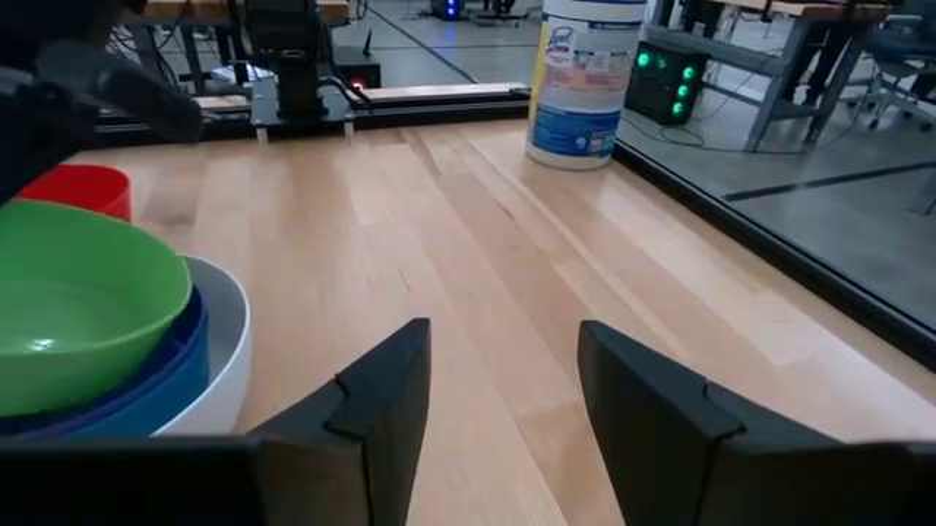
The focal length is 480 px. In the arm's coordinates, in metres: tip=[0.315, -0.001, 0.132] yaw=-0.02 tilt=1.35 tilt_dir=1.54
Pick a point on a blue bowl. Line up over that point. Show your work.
Blue bowl: pixel (165, 383)
Going straight down, the gripper lands: below the image
Gap right in the image ~ -0.138 m
Gap up in the image ~ 0.060 m
Image right, in the arm's axes = (cos(yaw), sin(yaw)) = (cos(-0.02), sin(-0.02)) = (1.000, -0.020)
Image up, in the arm's axes = (-sin(yaw), cos(yaw)) = (0.020, 1.000)
Move = gap right * image right + gap up * image up = -0.138 * (1.000, -0.020) + 0.060 * (0.020, 1.000) = (-0.137, 0.063) m
New position = tip + move = (0.315, -0.001) + (-0.137, 0.063) = (0.178, 0.062) m
Length of the move = sqrt((-0.137)**2 + 0.063**2) = 0.151 m
Lined up before the move (within 0.02 m)? 0.151 >= 0.02, so no
